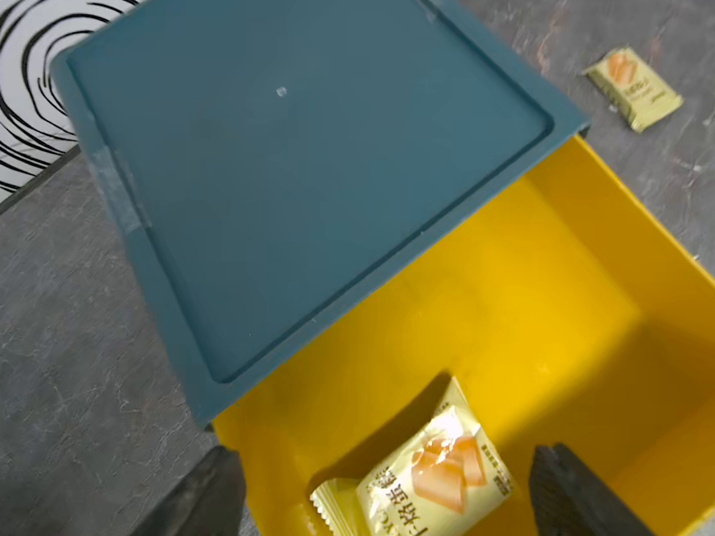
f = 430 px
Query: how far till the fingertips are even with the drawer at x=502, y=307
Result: 124 millimeters
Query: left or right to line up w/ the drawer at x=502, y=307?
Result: right
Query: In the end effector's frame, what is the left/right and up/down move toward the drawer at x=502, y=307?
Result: 63 millimeters to the right; 55 millimeters down
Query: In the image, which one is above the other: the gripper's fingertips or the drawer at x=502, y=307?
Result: the drawer at x=502, y=307
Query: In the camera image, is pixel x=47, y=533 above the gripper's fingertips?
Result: no
